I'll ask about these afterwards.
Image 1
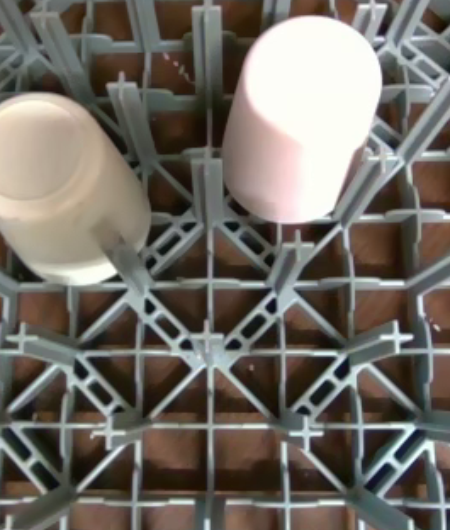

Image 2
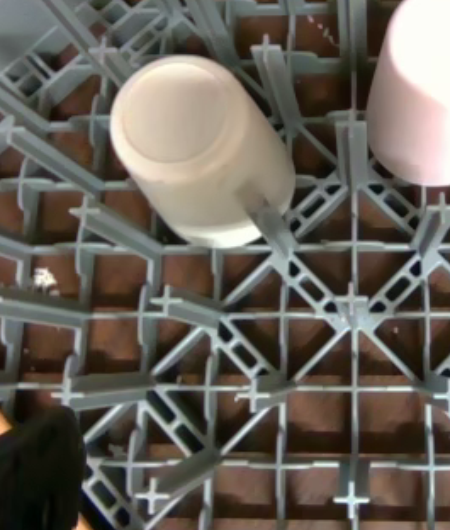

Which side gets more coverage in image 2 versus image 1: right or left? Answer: left
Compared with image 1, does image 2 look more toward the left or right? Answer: left
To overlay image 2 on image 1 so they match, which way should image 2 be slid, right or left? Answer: left
